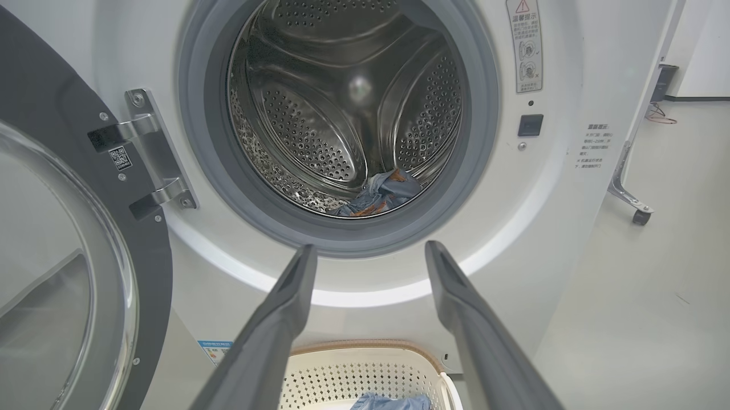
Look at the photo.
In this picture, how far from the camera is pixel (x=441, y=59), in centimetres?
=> 58.3 cm
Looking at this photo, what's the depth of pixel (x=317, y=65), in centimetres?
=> 58.6 cm
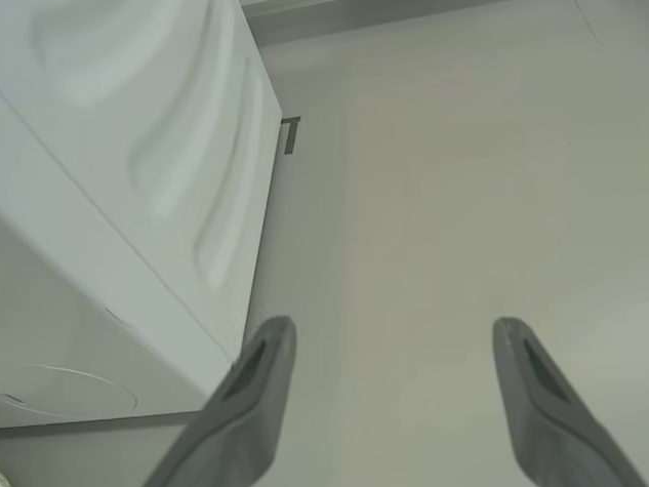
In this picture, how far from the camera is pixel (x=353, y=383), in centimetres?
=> 46.3 cm
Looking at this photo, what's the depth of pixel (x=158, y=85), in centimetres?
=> 43.9 cm
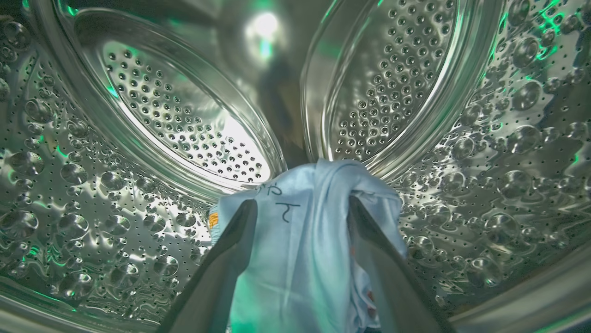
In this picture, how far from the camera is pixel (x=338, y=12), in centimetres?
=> 25.2 cm
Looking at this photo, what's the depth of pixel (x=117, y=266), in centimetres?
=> 23.3 cm
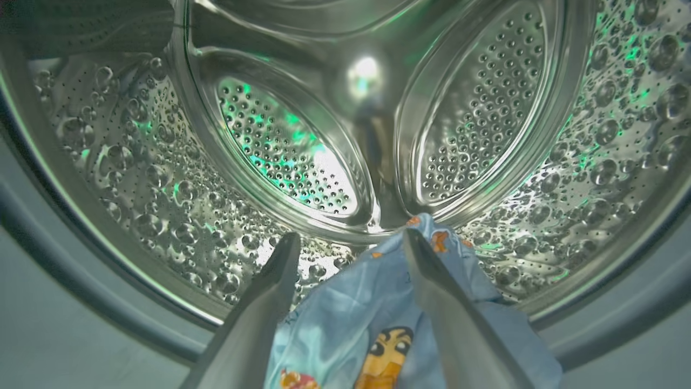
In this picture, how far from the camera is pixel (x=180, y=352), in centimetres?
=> 15.5 cm
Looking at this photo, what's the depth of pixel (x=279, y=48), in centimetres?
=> 33.7 cm
